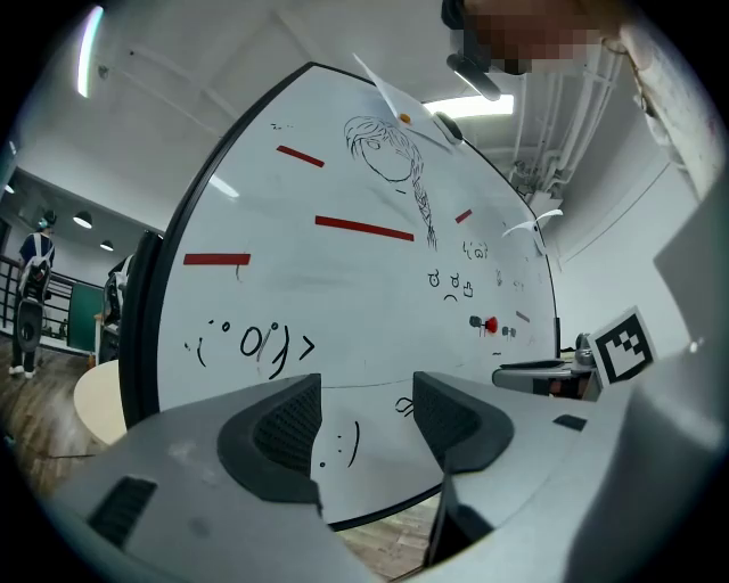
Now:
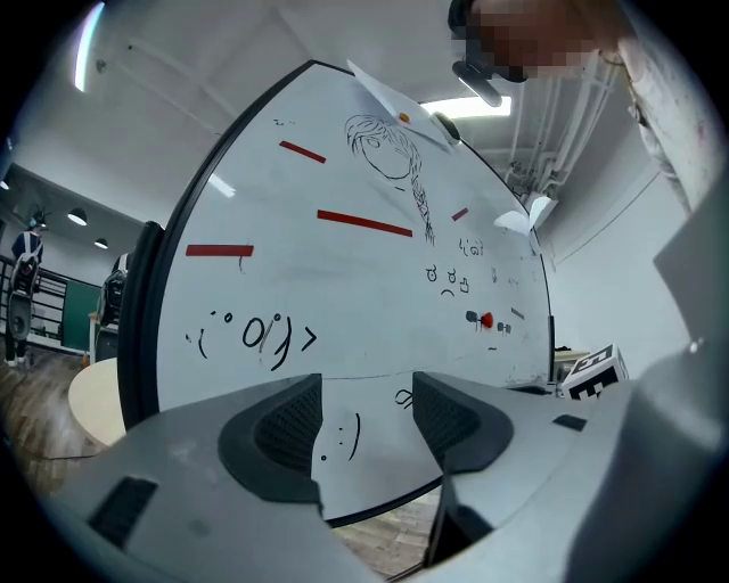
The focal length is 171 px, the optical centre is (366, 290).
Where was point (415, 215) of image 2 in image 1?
[416, 219]
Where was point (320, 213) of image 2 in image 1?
[318, 219]
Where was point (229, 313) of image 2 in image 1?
[227, 322]
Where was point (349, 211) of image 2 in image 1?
[348, 216]
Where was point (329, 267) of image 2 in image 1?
[328, 274]
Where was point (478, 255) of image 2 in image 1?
[483, 258]
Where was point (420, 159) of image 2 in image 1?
[422, 161]
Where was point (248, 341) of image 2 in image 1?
[246, 349]
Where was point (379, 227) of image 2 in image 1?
[379, 231]
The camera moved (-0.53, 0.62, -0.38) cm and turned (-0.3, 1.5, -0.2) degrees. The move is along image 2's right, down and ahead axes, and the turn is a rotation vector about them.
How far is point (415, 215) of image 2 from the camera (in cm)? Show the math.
Match in image 1: (416, 219)
Lens distortion: small
Corrected for the turn = (416, 219) rotated by (0.3, -1.5, 0.2) degrees = (412, 219)
Shift in y = 219 − 215 = 4 px, too small to triangulate
Depth ≈ 23.9 cm
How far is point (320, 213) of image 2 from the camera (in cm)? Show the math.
Match in image 1: (318, 219)
Lens distortion: small
Corrected for the turn = (318, 219) rotated by (0.3, -1.5, 0.2) degrees = (313, 217)
Shift in x = 313 − 320 = -7 px, too small to triangulate
Depth ≈ 17.5 cm
